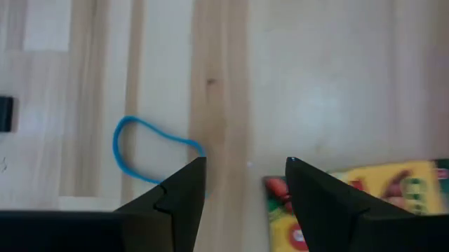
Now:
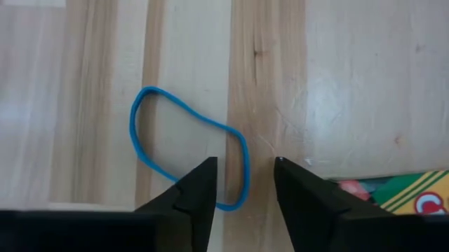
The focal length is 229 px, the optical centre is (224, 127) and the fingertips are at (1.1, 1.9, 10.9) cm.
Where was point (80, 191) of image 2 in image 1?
[81, 187]
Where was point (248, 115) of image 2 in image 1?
[204, 131]
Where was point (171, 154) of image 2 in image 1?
[147, 165]
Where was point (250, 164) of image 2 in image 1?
[206, 168]
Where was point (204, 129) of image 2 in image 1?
[171, 144]
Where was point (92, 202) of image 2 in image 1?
[90, 196]
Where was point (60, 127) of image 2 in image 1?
[67, 140]
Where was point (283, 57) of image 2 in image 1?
[230, 84]
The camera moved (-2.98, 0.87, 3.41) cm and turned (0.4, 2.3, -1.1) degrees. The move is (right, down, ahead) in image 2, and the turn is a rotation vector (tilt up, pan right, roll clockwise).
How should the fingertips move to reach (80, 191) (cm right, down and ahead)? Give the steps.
In image 1: (81, 187)
Lens distortion: small
With the camera's turn undone = (81, 187) rotated by (-0.4, -2.3, 1.1) degrees = (66, 187)
Parallax in x = 66 - 80 = -14 px
Pixels from centre = 66 - 224 = -158 px
Depth = (focal length * move right - pixels from centre * move ahead) / parallax = (229 * (-2.98) - (-158) * 3.41) / (-14) = (-682.42 - (-538.78)) / (-14) = -143.64 / (-14) = 10.3 cm
Right of the camera = (x - centre x) * depth / focal length = (80 - 224) * 10.3 / 229 = -6.5 cm
Down from the camera = (y - centre y) * depth / focal length = (191 - 127) * 10.3 / 229 = 2.9 cm
Offset = (right, down, depth) - fingertips = (-6.5, 2.9, 10.3) - (1.1, 1.9, 10.9) = (-7.6, 1.0, -0.6) cm
Between the fingers? no
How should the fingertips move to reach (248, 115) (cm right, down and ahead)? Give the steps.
In image 1: (204, 131)
Lens distortion: small
With the camera's turn undone = (204, 131) rotated by (-0.4, -2.3, 1.1) degrees = (195, 132)
Parallax in x = 195 - 248 = -53 px
Pixels from centre = 195 - 224 = -29 px
Depth = (focal length * move right - pixels from centre * move ahead) / parallax = (229 * (-2.98) - (-29) * 3.41) / (-53) = (-682.42 - (-98.89)) / (-53) = -583.53 / (-53) = 11.0 cm
Right of the camera = (x - centre x) * depth / focal length = (248 - 224) * 11.0 / 229 = 1.2 cm
Down from the camera = (y - centre y) * depth / focal length = (115 - 127) * 11.0 / 229 = -0.6 cm
Offset = (right, down, depth) - fingertips = (1.2, -0.6, 11.0) - (1.1, 1.9, 10.9) = (0.1, -2.5, 0.1) cm
Between the fingers? no
